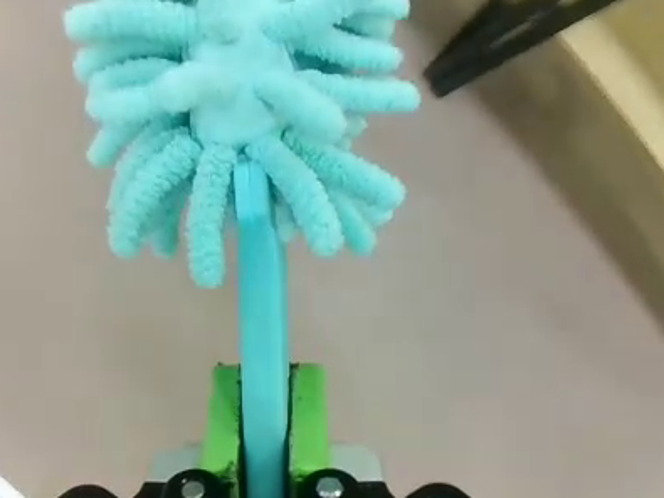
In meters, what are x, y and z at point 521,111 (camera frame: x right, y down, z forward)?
(0.148, -0.104, 0.446)

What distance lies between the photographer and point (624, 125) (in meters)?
0.293

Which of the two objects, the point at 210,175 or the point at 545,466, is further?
the point at 545,466

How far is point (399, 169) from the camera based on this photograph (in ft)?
1.409

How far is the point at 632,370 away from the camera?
47.9 cm

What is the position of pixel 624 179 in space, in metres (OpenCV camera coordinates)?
(0.246, -0.057, 0.468)

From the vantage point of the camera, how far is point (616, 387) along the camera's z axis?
47.6 cm

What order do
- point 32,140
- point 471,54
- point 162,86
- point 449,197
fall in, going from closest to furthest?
point 162,86, point 471,54, point 32,140, point 449,197

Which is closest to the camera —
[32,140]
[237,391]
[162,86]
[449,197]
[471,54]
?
[162,86]

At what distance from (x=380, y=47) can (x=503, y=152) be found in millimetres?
356

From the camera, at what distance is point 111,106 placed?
107 millimetres

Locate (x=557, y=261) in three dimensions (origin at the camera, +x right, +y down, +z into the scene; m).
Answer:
(0.178, 0.010, 0.458)

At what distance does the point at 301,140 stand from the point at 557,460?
1.494 feet

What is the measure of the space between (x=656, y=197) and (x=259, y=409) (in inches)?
18.63

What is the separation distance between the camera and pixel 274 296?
114 mm

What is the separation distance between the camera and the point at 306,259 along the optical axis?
0.420 meters

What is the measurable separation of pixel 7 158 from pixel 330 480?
0.371 meters

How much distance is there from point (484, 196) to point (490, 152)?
0.033 meters

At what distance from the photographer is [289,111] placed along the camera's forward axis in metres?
0.103

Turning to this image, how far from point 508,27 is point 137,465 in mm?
374

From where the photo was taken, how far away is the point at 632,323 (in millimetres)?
476

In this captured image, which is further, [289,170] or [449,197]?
[449,197]

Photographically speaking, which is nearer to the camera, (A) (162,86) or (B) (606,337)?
(A) (162,86)
